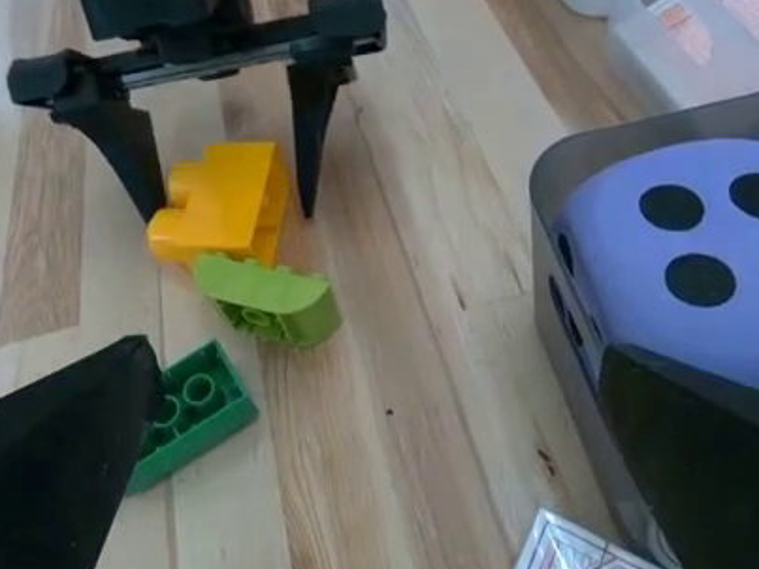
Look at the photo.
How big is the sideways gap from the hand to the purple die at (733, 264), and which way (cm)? right by 10.3
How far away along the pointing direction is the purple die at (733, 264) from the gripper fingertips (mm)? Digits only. 63
